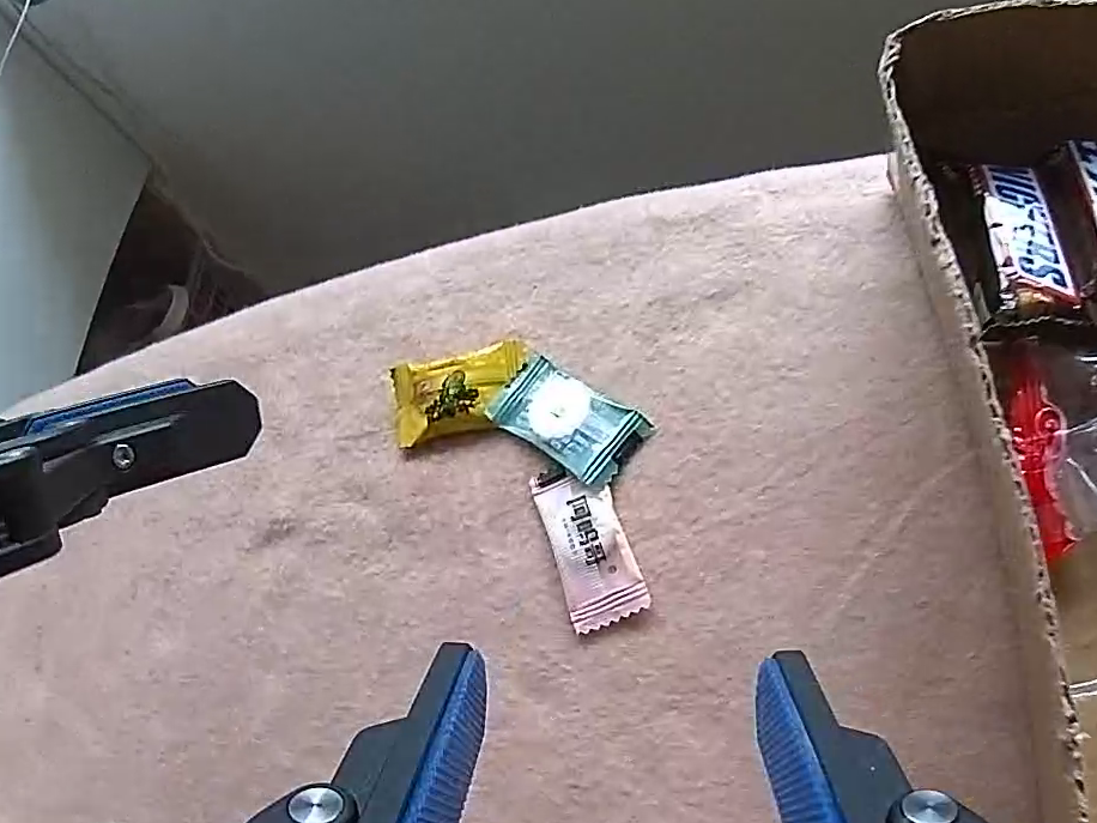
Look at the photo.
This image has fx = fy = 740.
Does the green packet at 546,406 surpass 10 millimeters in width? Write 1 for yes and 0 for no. 1
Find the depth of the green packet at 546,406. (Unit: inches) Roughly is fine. 9
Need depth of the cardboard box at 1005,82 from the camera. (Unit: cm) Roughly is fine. 17
